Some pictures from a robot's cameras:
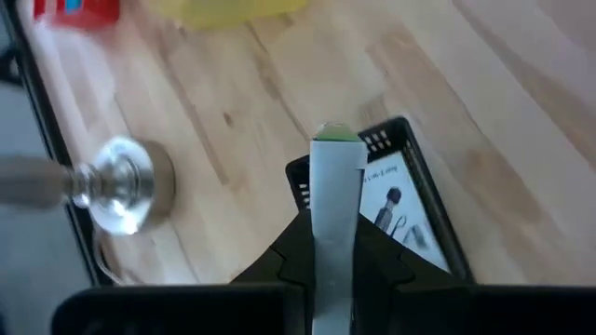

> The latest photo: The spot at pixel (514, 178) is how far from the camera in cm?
25.2 centimetres
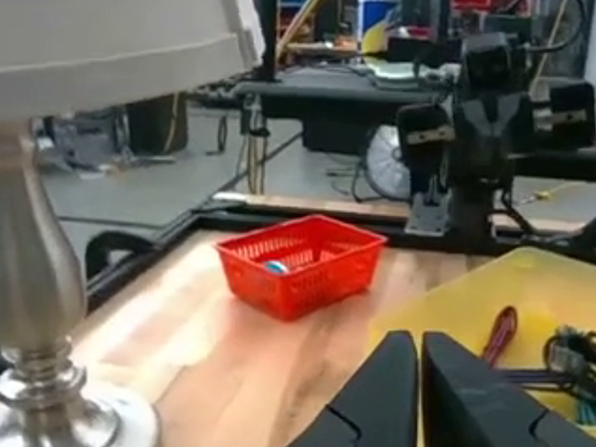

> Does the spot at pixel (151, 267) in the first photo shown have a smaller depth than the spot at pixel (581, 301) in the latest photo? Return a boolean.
true
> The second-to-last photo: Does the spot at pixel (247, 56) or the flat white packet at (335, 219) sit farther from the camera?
the spot at pixel (247, 56)
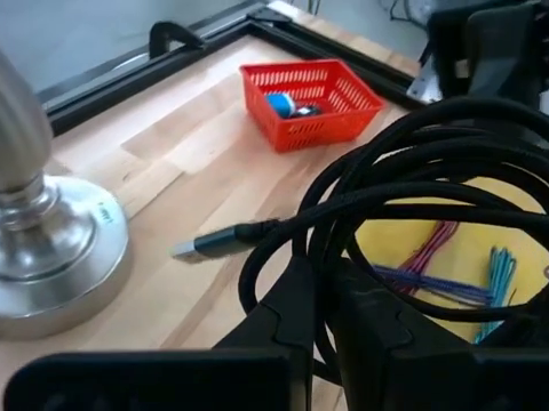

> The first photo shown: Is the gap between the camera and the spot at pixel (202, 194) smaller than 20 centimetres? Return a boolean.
false
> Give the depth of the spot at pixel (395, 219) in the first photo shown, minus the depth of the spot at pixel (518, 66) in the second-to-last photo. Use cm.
-30.2 centimetres
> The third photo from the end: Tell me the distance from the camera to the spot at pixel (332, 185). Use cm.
7.8 centimetres
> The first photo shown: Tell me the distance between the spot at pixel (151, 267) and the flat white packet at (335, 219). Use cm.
39.7 centimetres
